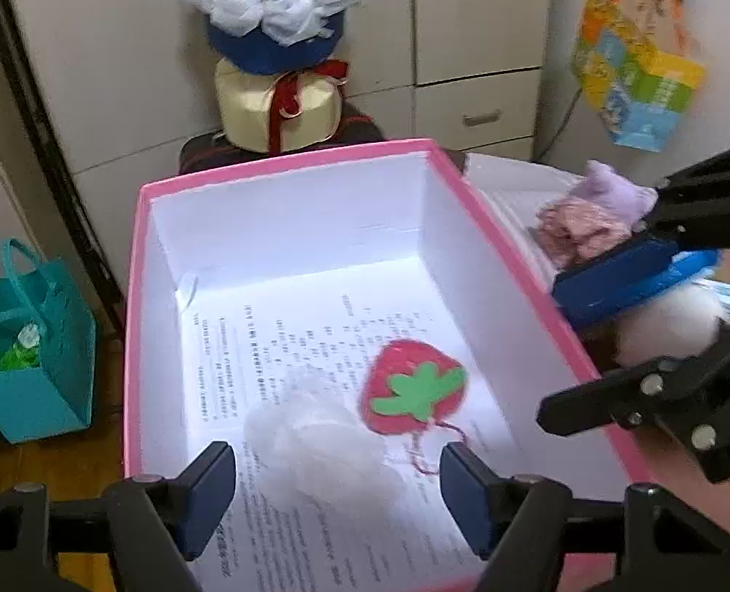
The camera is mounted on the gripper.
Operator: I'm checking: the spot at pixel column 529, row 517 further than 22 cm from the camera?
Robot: nope
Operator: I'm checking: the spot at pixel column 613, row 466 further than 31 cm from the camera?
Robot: nope
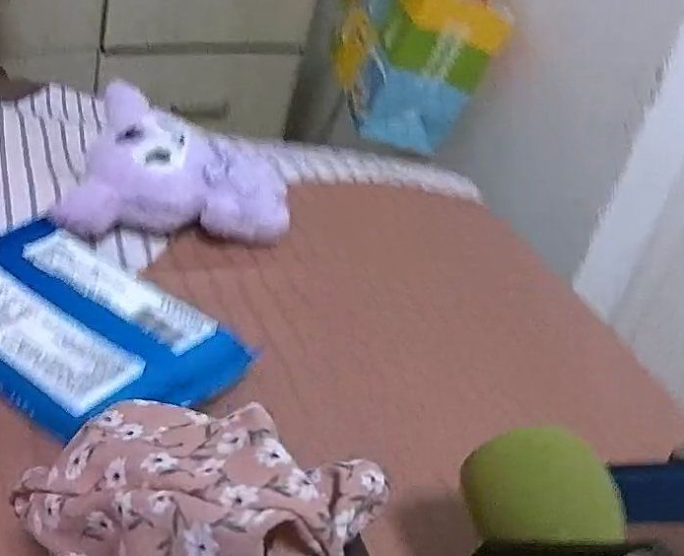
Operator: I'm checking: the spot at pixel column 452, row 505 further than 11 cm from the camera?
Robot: yep
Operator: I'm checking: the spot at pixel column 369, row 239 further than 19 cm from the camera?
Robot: yep
